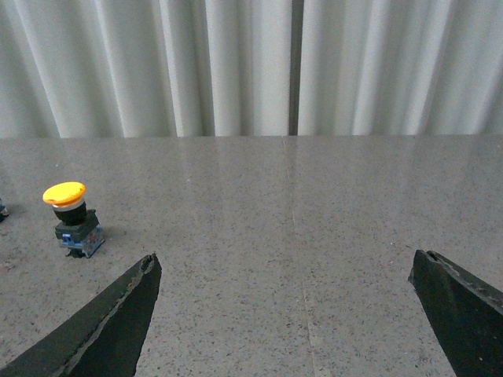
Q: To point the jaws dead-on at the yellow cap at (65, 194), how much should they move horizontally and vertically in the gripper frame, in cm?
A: Shift 19.4 cm to the left and 8.7 cm down.
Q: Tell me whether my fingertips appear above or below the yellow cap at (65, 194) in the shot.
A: The fingertips appear below the yellow cap at (65, 194) in the shot.
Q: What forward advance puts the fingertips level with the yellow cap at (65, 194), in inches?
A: The yellow cap at (65, 194): 7.5 in.
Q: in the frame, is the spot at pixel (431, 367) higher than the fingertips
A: No.
